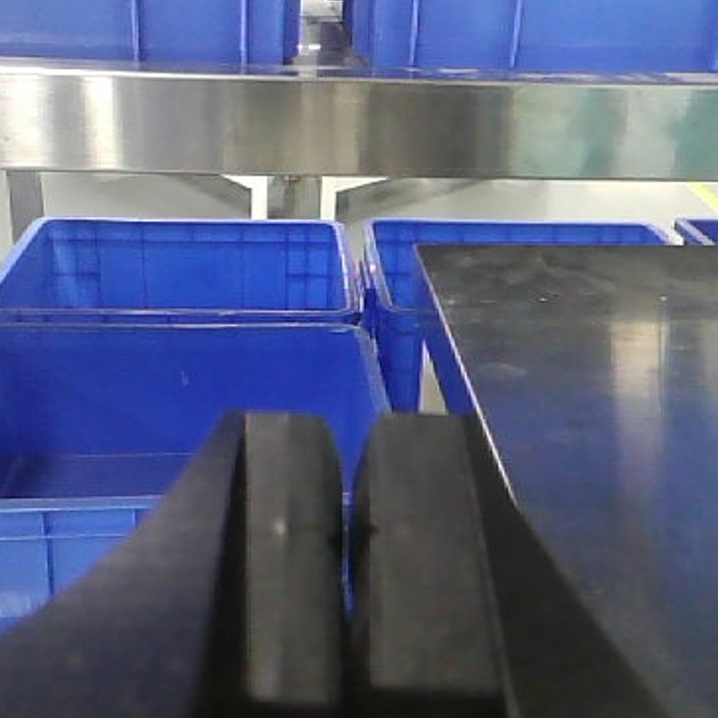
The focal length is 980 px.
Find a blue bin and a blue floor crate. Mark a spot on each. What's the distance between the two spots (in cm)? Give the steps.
Blue bin: at (76, 269), depth: about 135.9 cm
Blue floor crate: at (42, 438), depth: about 106.3 cm
Offset across the image: about 18.5 cm
Depth offset = 135.9 - 106.3 = 29.6 cm
Straight-line distance = sqrt(offset across the image^2 + depth offset^2) = sqrt(18.5^2 + 29.6^2) = 34.9 cm
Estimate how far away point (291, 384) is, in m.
1.103
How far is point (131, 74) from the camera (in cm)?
55.6
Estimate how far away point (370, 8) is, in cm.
63.2
